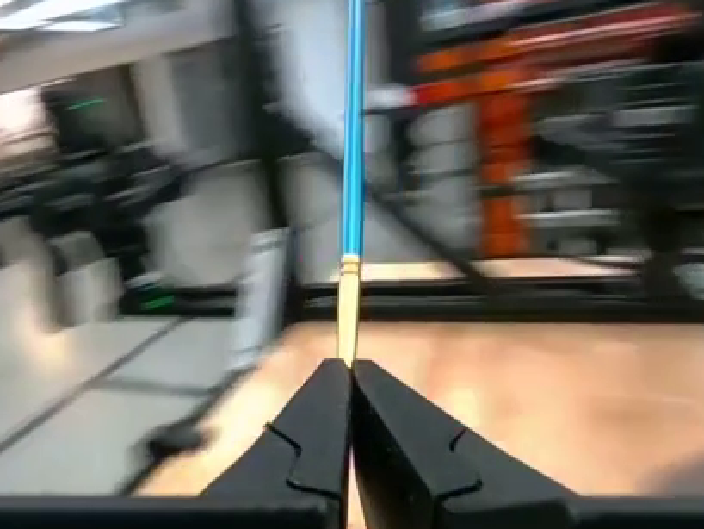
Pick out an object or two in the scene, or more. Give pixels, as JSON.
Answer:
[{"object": "thin blue brush", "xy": [352, 128]}]

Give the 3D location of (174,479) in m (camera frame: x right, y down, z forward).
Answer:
(-0.131, 0.158, 0.390)

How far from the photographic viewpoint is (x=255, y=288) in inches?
22.82

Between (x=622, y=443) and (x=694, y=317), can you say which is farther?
(x=694, y=317)

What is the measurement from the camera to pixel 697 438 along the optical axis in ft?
1.218

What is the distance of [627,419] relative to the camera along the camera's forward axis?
0.398 m

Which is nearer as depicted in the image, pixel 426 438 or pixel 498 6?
pixel 426 438

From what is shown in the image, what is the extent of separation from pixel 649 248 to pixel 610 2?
1740 millimetres

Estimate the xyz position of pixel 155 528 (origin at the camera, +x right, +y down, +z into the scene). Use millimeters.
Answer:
(-12, 17, 33)

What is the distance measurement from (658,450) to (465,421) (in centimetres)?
12.1

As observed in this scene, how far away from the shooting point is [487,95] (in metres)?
2.417

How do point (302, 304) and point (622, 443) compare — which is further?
point (302, 304)

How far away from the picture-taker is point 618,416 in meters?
0.404

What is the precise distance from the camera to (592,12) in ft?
6.550

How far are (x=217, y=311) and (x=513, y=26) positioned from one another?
6.455ft

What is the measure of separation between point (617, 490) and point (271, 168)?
414 mm

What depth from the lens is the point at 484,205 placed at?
8.577 ft

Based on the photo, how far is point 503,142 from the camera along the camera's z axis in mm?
2437
